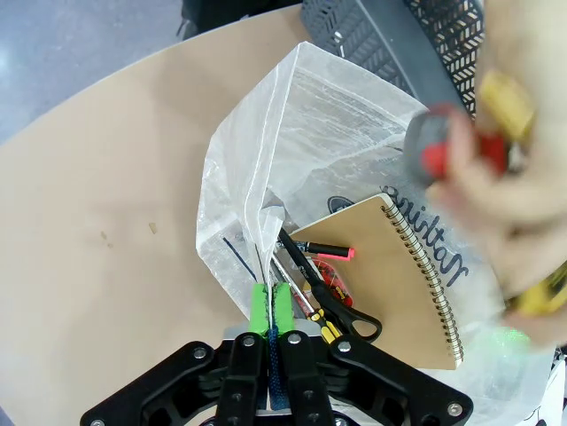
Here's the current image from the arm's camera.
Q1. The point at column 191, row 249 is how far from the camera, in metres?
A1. Roughly 0.356 m.

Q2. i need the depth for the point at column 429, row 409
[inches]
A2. Roughly 2.7 in.

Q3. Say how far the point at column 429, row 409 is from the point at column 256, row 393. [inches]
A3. Roughly 1.8 in.

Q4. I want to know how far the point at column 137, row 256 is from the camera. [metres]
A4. Roughly 0.340 m.

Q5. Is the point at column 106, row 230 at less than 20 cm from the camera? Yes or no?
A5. No.

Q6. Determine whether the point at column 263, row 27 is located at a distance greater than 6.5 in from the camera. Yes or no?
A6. Yes.

